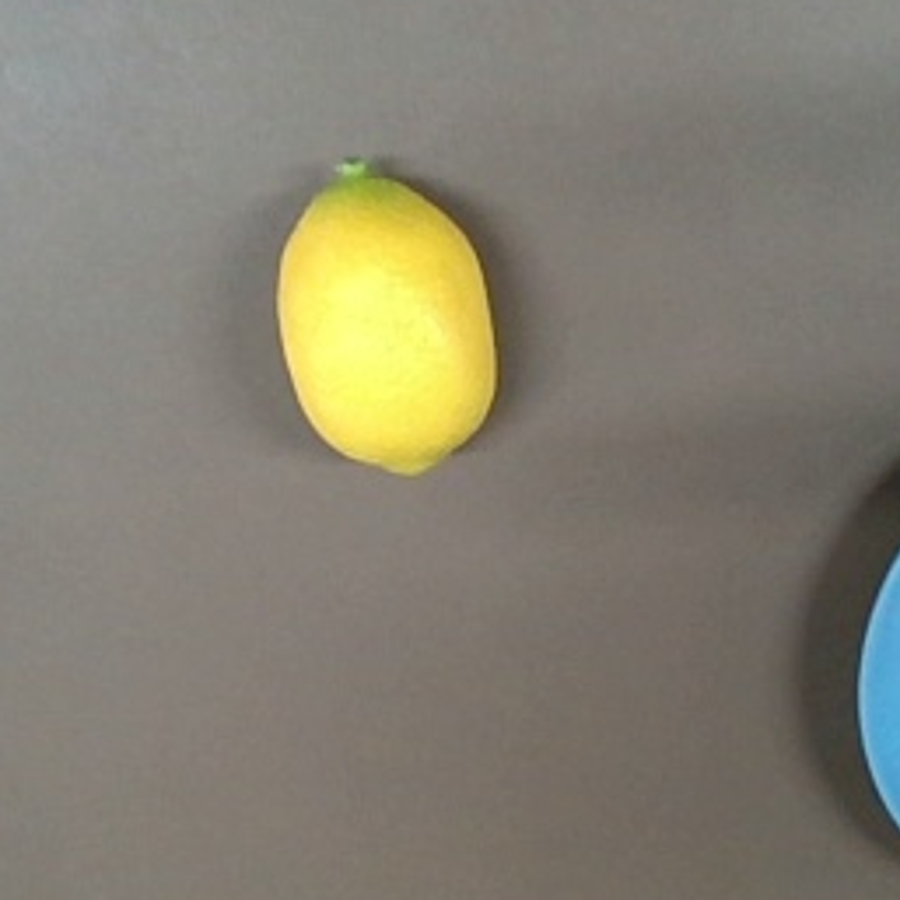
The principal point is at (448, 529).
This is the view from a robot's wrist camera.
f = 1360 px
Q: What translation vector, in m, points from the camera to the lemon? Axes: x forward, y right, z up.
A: [0.378, -0.019, 0.065]
